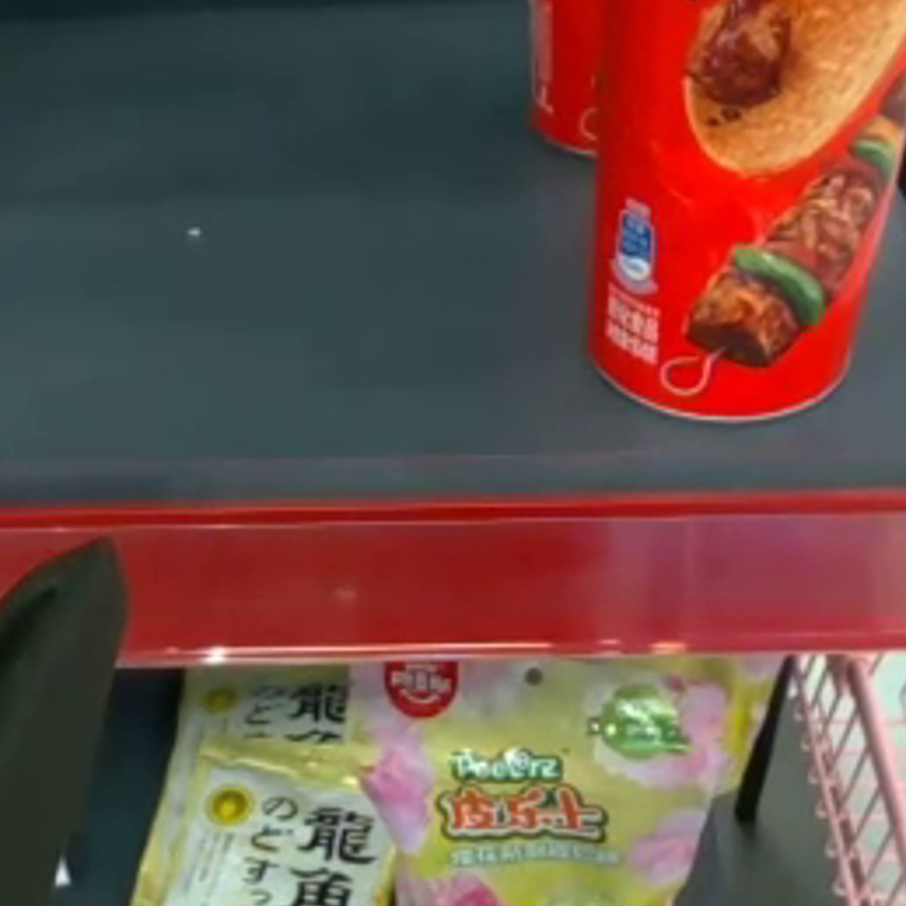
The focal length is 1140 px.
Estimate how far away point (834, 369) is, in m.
0.279
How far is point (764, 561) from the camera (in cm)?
27.4
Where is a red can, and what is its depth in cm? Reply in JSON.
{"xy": [760, 96], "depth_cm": 22.3}
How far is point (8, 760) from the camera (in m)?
0.092
